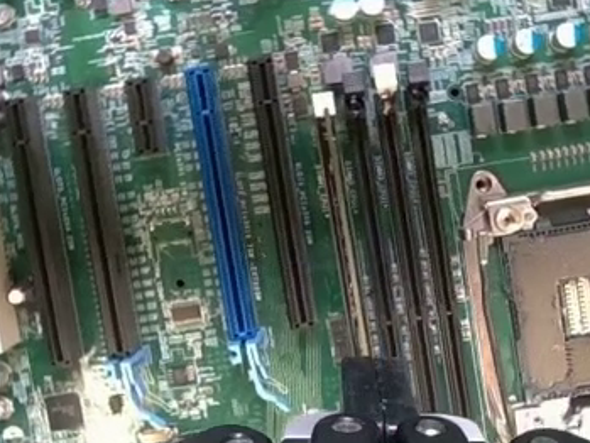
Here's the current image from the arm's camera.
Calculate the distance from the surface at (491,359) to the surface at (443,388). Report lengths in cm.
1.9 centimetres
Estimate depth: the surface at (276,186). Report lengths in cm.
21.4 centimetres
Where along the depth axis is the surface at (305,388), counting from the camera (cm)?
23.0 centimetres
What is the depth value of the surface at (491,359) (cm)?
22.7 centimetres
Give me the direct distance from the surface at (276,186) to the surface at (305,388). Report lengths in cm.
7.0 centimetres
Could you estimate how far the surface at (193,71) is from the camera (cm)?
21.5 centimetres
